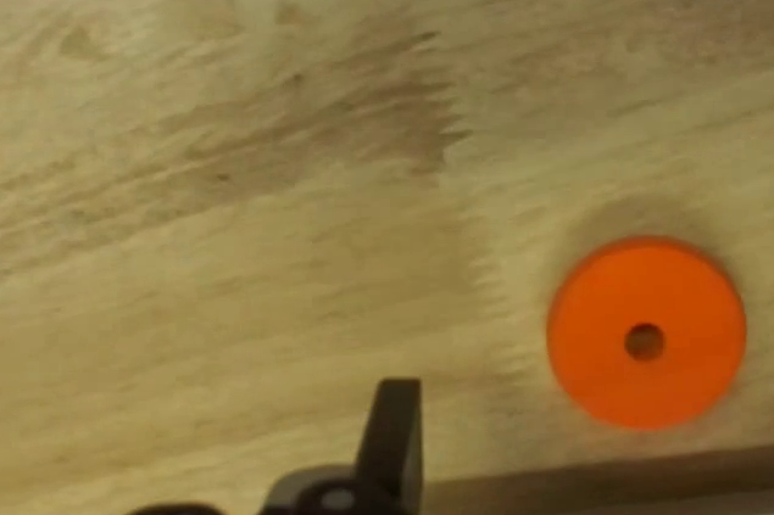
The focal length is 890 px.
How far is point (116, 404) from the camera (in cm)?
18.7
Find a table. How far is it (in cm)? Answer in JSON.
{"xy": [73, 354], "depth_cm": 18.5}
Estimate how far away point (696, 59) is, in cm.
16.5
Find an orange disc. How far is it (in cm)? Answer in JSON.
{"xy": [603, 336], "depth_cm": 17.1}
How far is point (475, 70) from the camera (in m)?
0.168
